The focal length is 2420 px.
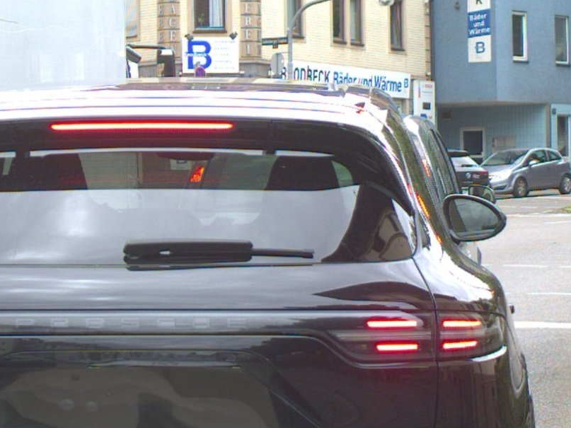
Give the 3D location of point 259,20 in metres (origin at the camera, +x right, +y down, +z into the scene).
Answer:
(-0.75, -5.46, 68.98)

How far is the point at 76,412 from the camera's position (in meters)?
5.61

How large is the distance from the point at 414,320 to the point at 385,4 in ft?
229

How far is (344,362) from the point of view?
18.2 feet

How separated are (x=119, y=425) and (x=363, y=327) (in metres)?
0.60

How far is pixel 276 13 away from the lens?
68985mm

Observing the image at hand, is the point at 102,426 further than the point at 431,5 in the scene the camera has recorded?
No

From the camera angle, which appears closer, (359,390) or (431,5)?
(359,390)

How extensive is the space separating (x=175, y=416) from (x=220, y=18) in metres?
63.9

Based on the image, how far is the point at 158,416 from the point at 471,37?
242ft

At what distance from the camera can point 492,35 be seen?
78244mm

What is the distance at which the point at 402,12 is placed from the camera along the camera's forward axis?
75.9m

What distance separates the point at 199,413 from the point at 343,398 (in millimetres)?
340

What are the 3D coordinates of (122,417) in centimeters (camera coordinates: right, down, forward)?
(-37, 46, 555)

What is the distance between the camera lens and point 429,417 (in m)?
5.49

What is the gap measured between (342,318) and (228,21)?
226 feet

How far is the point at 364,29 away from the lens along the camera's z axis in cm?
7378

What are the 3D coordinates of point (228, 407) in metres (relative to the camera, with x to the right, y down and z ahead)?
(-0.13, 0.44, 5.53)

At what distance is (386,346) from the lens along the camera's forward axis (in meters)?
5.62

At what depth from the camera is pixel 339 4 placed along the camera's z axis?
237ft
